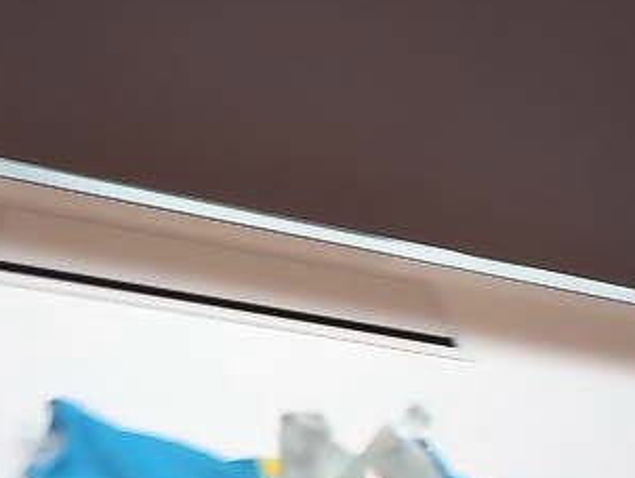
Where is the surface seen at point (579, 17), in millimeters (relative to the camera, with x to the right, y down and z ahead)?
(211, -178, 759)

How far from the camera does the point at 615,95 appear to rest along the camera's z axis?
80.9cm

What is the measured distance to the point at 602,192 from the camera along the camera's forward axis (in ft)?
2.85

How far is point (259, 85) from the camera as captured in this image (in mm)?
755

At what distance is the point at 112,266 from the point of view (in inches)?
28.00

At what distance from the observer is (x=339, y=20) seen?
729 mm

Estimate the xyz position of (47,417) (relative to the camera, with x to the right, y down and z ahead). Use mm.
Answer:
(-154, 101, 556)

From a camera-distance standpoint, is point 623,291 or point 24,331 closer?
point 24,331

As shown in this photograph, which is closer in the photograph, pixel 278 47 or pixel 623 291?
pixel 278 47

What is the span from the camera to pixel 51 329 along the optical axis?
2.055 ft

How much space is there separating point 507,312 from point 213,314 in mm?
297

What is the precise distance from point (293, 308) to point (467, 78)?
236 mm

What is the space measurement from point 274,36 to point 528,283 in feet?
1.23

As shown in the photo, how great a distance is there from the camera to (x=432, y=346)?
2.532ft

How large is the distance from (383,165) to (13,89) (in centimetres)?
30.9

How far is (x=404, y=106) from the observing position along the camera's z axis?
786 mm

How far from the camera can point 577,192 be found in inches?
34.04

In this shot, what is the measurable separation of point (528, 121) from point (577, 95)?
45 mm

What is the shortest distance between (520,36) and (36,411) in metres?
0.46

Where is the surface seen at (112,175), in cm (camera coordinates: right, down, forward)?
(-16.9, -5.2, 78.5)
